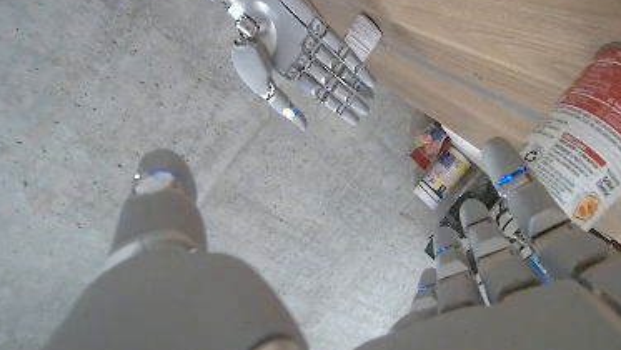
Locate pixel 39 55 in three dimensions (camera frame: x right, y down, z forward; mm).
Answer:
(-545, -216, 867)

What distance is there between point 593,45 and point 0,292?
4.319 ft

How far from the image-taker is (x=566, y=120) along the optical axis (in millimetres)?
206

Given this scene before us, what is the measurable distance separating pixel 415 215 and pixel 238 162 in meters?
0.754

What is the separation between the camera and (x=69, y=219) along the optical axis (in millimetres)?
1022

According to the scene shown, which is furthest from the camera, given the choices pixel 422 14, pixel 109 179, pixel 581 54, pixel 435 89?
pixel 109 179

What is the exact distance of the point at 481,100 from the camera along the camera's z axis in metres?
0.485

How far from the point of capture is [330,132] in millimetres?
1180

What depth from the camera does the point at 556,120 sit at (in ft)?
0.694

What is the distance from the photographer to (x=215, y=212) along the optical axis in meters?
1.157

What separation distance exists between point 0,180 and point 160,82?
40.2cm

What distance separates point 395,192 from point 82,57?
98.7 centimetres

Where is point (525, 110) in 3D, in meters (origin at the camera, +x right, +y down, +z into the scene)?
(0.239, -0.065, 0.388)

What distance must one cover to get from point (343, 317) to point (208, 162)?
35.20 inches

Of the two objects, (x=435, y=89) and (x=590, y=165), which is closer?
(x=590, y=165)

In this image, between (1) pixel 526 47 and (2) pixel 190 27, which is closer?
(1) pixel 526 47

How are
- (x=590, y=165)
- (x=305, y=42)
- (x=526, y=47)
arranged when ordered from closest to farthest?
(x=590, y=165), (x=526, y=47), (x=305, y=42)

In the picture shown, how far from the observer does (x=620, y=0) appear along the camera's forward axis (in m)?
0.185

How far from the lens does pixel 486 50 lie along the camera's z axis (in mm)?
355

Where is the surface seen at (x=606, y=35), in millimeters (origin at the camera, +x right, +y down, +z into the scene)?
(181, -78, 210)

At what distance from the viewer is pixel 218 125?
3.453 ft

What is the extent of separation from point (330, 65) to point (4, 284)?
1.044 metres

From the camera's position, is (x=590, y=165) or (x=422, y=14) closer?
(x=590, y=165)
